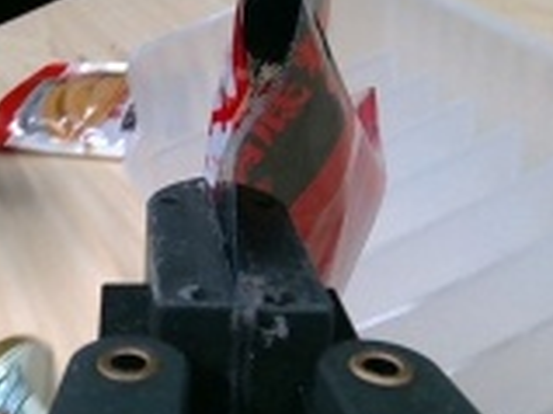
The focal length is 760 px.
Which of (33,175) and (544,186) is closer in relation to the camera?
(544,186)

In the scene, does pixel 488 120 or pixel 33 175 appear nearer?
pixel 488 120

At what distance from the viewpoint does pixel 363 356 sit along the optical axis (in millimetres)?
74

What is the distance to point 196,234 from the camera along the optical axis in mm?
92

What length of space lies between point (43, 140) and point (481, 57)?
25.5 centimetres

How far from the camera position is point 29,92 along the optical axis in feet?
1.537

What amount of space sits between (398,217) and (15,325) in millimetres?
180

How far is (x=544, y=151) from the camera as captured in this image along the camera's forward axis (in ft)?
1.015

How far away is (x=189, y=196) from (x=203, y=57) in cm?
25.7

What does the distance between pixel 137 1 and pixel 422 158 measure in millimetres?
329

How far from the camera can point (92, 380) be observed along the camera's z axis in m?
0.067

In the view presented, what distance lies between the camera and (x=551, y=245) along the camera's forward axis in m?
0.267

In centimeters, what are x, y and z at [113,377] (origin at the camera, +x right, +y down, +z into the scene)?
(-1.5, 1.5, 6.7)

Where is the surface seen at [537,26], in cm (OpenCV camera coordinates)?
(15.1, -10.8, 47.9)

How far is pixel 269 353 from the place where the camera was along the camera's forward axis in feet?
0.250

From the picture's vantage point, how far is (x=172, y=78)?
1.153ft

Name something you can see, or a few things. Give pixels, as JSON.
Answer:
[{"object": "pouch", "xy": [293, 116]}]

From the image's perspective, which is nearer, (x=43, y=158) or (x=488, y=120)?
(x=488, y=120)
